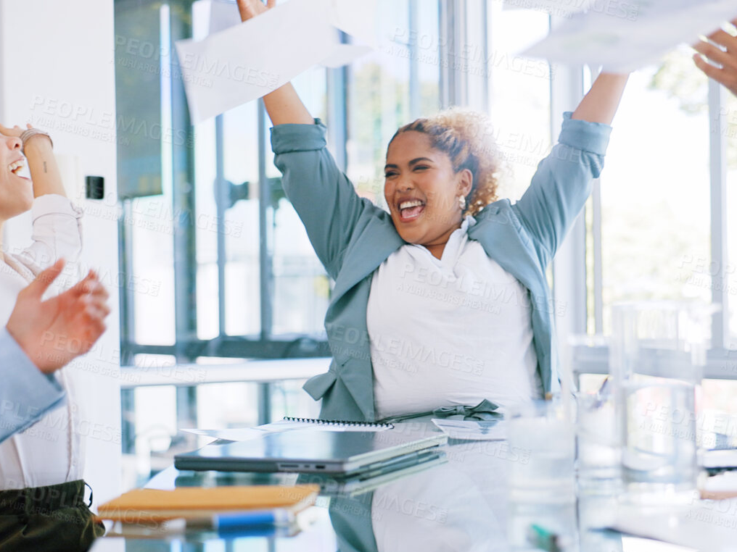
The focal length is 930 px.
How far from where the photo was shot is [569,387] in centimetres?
102

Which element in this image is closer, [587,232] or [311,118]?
[311,118]

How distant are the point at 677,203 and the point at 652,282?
383 millimetres

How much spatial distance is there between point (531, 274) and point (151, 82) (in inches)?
71.8

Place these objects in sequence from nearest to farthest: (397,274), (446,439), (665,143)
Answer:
1. (446,439)
2. (397,274)
3. (665,143)

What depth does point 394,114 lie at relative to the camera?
4415 mm

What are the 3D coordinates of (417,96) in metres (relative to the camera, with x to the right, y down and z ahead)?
(0.24, -0.86, 4.50)

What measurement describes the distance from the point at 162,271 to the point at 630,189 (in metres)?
1.99

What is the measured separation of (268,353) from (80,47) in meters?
1.35

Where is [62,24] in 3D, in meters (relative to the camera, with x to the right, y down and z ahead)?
(-0.97, -0.81, 3.15)

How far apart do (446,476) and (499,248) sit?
1.21 metres

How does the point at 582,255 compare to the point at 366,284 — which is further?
the point at 582,255

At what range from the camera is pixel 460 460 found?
4.23 ft

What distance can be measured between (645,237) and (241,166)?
172cm

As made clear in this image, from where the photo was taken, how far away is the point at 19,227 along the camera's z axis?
2.94m

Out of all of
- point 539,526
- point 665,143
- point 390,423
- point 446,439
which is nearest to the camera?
point 539,526

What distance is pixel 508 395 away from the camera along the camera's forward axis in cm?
220

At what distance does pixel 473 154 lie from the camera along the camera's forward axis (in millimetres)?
2652

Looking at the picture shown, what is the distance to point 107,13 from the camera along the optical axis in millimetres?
3279

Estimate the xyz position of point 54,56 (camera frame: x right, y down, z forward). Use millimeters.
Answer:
(-986, -693, 3113)

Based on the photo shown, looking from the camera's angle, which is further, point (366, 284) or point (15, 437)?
point (366, 284)

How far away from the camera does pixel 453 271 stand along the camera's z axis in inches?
90.3

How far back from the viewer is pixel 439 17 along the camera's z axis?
4586mm
